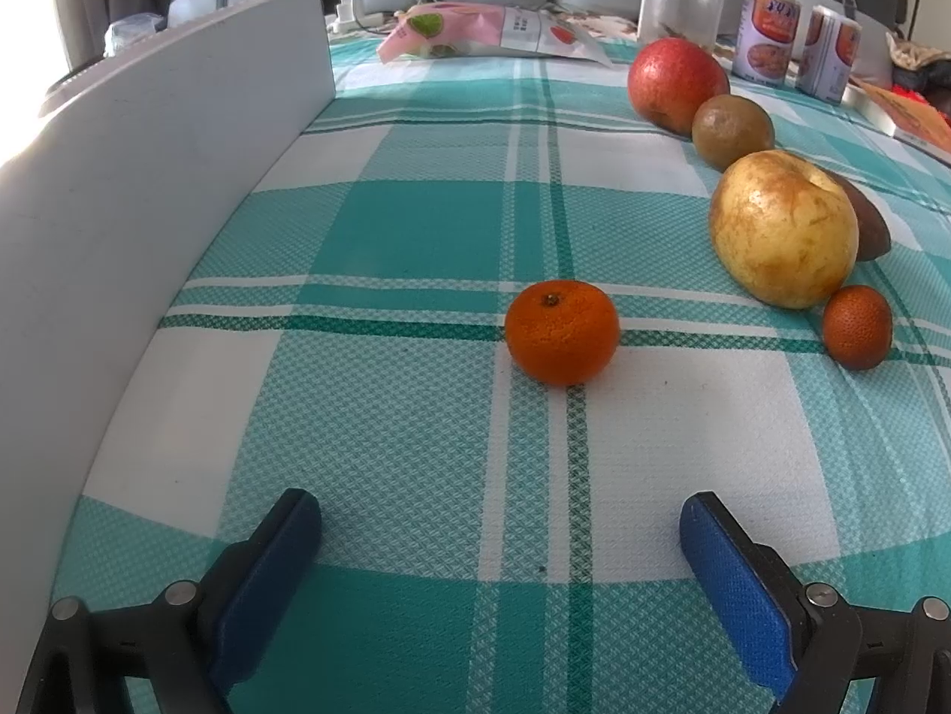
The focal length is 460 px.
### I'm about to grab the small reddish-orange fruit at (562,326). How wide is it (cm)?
Roughly 3.3 cm

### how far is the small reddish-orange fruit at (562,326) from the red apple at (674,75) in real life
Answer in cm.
Roughly 20.8 cm

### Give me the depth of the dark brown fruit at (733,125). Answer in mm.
Roughly 200 mm

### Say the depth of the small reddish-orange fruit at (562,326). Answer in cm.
Roughly 12.6 cm

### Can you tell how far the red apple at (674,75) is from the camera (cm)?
Roughly 22.2 cm

